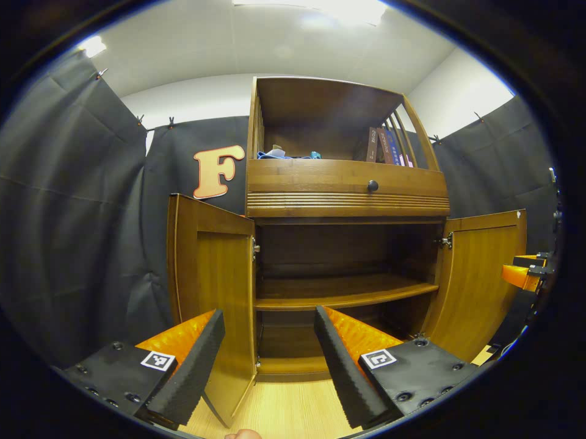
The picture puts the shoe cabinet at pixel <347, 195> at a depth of 405 millimeters.
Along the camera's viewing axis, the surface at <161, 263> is 772 millimeters out.
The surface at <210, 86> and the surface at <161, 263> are 2100 millimeters apart.
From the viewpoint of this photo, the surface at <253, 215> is 387 millimeters away.
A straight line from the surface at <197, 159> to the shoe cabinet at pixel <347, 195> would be 849 millimeters long.
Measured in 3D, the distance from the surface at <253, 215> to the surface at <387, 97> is 755 millimeters.
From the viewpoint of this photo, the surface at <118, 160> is 597 millimeters away.
